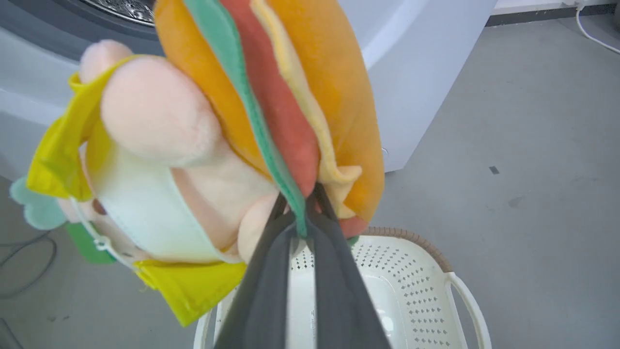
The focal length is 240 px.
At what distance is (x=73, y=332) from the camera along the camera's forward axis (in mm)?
407

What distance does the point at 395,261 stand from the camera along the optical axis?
0.37 m

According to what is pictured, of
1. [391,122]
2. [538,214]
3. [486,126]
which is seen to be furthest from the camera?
[486,126]

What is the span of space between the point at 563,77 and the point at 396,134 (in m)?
0.73

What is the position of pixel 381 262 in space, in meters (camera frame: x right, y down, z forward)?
(0.123, 0.156, 0.393)

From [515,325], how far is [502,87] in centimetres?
61.9

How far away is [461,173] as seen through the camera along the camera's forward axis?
0.53 m

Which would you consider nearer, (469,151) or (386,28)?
(386,28)

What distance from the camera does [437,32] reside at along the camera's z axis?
0.24 m

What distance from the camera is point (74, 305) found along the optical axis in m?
0.43

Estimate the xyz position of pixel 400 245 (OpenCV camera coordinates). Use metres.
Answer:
(0.132, 0.109, 0.334)

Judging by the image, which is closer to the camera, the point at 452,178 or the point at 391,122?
the point at 391,122

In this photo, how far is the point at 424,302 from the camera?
350mm

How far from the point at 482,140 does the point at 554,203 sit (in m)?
0.20

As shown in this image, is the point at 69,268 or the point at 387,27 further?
the point at 69,268

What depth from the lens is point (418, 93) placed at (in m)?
0.31

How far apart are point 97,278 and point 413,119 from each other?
655mm

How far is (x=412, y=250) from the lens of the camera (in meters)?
0.33

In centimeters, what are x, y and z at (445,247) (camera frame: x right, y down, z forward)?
(26.3, 14.9, 44.6)

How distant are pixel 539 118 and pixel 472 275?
1.606 ft

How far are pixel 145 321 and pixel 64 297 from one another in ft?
0.63

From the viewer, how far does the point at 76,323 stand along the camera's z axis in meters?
0.41

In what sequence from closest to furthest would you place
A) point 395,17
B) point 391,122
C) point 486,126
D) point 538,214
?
point 395,17 → point 391,122 → point 538,214 → point 486,126
